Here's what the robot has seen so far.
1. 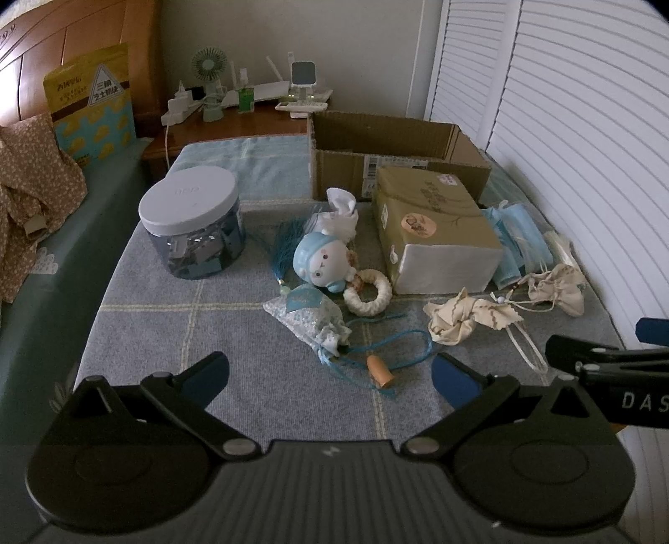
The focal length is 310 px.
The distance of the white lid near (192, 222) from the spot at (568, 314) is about 36.8 cm.
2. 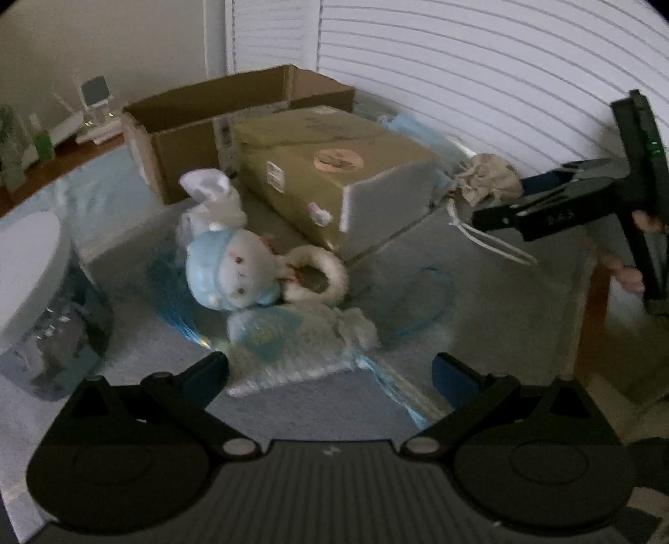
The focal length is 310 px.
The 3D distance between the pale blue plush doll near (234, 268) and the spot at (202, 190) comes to 8.7 cm.
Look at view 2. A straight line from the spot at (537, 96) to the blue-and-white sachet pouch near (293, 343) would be 36.6 cm long.
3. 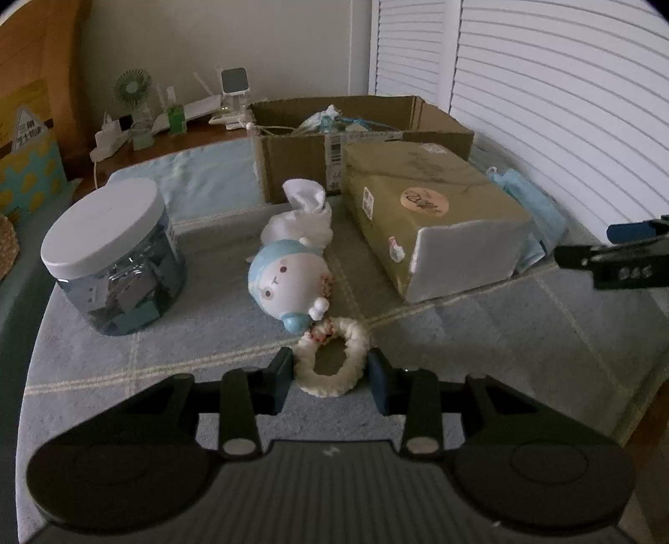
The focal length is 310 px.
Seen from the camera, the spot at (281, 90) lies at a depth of 81.8 cm.
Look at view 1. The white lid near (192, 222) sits 23.3 cm from the camera.
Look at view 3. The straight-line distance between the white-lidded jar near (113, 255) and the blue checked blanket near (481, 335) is 22.0 cm.
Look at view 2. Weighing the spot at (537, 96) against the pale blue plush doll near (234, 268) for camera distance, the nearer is the pale blue plush doll near (234, 268).
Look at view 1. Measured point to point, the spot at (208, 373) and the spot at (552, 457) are 11.7 cm apart.
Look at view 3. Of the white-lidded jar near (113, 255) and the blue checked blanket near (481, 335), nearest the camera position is the white-lidded jar.
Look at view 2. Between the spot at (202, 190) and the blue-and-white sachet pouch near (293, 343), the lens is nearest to the blue-and-white sachet pouch near (293, 343).
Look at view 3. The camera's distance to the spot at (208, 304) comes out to 19.6 cm.
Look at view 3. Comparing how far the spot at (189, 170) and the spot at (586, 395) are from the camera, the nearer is the spot at (586, 395).
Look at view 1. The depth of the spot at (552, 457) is 4.5 cm.
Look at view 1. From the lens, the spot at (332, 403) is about 20.6 cm away.
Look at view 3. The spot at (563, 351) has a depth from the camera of 16.0 cm.
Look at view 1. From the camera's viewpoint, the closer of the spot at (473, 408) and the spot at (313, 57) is the spot at (473, 408).
